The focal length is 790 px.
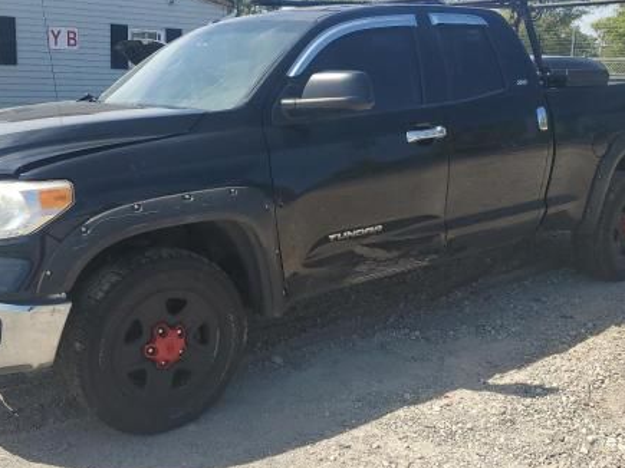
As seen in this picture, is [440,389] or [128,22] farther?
[128,22]

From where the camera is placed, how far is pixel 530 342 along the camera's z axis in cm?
461

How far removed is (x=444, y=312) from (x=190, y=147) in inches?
90.9

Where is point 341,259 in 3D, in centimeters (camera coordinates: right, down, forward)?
(15, 13, 404)

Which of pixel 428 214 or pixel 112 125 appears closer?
pixel 112 125

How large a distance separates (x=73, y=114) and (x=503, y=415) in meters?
2.47

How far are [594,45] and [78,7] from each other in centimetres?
1257

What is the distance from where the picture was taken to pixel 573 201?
5.29 metres

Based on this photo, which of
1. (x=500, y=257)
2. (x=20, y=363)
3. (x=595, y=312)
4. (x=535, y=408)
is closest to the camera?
(x=20, y=363)

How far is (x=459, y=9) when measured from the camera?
470 cm

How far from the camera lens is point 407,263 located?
14.4ft

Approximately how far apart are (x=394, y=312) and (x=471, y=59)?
1643mm

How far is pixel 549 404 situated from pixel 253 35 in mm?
2412

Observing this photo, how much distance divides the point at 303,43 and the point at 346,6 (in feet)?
2.03

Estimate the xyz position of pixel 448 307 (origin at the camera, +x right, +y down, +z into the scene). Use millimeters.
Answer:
(883, 477, 5179)

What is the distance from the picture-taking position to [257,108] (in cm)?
370

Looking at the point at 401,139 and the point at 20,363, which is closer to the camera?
the point at 20,363

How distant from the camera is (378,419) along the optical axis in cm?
368

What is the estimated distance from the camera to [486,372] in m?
4.18

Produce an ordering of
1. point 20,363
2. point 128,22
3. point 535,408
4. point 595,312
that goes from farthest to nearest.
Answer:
point 128,22 > point 595,312 > point 535,408 > point 20,363

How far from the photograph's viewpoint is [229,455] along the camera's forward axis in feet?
11.1

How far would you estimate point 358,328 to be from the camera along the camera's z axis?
4.82 meters

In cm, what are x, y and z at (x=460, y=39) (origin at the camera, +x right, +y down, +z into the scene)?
(87, -115, 463)
